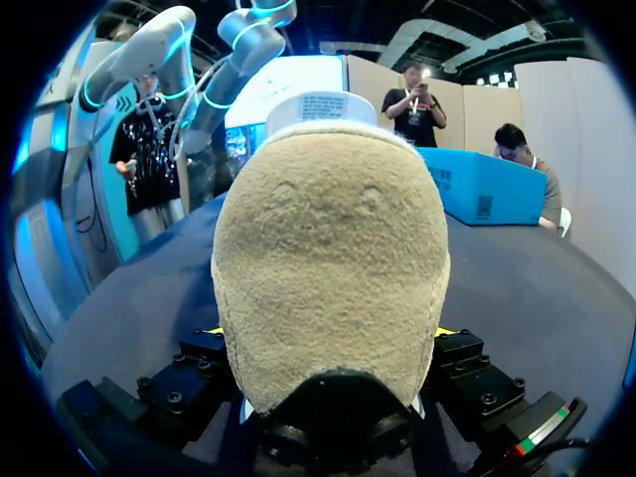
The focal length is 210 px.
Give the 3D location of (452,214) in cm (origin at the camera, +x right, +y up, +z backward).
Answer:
(25.4, 6.4, -38.8)

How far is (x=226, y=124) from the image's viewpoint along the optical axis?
1461 millimetres

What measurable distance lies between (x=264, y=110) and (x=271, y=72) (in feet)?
1.273

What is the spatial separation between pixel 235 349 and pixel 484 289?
0.224 meters

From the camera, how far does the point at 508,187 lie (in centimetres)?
30.7

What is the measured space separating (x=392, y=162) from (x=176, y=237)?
427 millimetres

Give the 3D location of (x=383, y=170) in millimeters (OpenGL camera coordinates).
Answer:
(13, 19, -50)

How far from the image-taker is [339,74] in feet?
4.546

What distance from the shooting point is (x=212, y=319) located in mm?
152

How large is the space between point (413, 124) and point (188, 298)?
1888mm

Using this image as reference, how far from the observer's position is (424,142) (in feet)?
5.033

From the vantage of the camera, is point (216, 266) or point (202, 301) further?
point (202, 301)

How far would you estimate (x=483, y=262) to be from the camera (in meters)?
0.220

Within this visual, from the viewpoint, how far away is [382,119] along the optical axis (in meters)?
1.678

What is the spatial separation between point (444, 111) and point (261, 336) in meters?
2.653

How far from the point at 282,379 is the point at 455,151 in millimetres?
459

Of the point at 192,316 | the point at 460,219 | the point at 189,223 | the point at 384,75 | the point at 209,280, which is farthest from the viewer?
the point at 384,75

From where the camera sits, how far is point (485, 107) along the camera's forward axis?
4.834ft

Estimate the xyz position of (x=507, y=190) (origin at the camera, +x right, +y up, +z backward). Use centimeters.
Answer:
(36.2, 11.2, -31.0)

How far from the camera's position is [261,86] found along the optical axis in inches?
53.21

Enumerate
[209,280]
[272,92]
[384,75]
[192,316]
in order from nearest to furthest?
1. [192,316]
2. [209,280]
3. [272,92]
4. [384,75]

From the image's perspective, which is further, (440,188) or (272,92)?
(272,92)

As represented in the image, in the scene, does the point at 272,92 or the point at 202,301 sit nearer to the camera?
the point at 202,301
